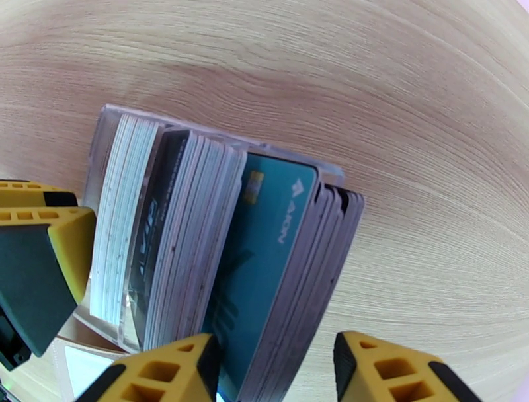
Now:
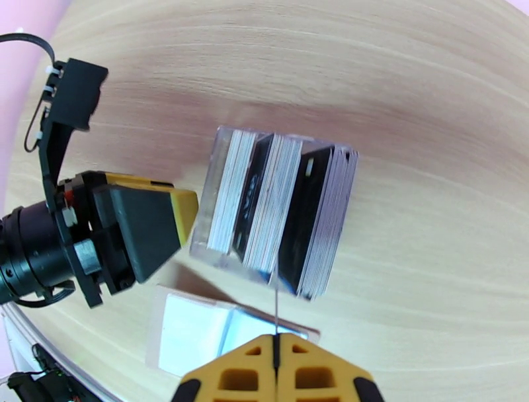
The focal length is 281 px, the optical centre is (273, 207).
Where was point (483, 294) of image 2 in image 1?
[460, 325]
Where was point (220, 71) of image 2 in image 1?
[127, 18]
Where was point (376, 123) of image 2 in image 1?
[354, 106]
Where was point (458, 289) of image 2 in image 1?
[435, 324]
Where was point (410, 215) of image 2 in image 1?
[389, 241]
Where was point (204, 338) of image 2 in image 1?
hidden
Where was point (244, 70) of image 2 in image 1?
[160, 16]
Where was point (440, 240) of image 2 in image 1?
[422, 271]
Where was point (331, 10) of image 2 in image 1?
out of view
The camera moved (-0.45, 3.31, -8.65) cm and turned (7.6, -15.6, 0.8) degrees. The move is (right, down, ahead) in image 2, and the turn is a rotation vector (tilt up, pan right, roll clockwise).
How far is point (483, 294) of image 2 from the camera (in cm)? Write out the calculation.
Same point in image 1: (460, 325)
Lens distortion: too large to triangulate
Estimated depth ≈ 20.2 cm
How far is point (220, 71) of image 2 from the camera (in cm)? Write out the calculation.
Same point in image 1: (127, 18)
Lens distortion: too large to triangulate
Estimated depth ≈ 25.0 cm
